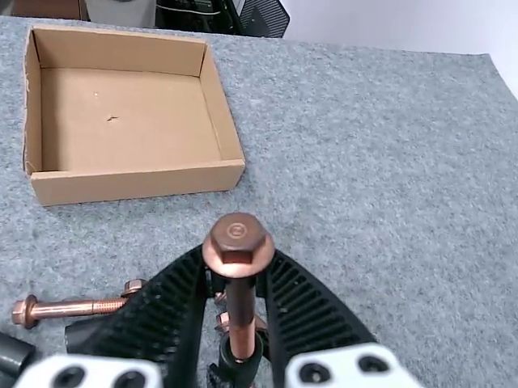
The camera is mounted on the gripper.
Query: I need the width of the box @ (122, 113). Roughly is fine.
Result: 164 mm
Query: I want to know how far the box @ (122, 113) is from the copper bolt @ (236, 276). Roughly is fine.
Result: 293 mm
Query: In this picture, how far from the camera is the box @ (122, 113)? Roughly is fine.
Result: 360 mm
